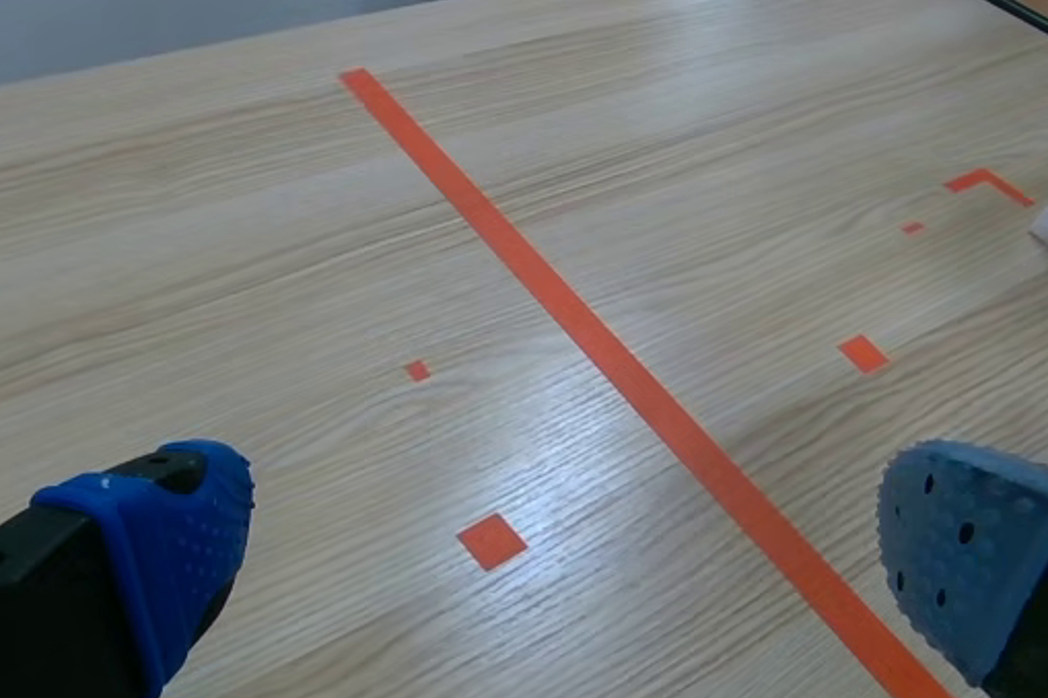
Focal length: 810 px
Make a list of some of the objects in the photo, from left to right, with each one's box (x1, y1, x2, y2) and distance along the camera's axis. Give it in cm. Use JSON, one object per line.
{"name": "red object", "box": [457, 515, 527, 570], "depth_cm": 29.7}
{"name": "red object", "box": [838, 336, 889, 375], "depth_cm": 37.1}

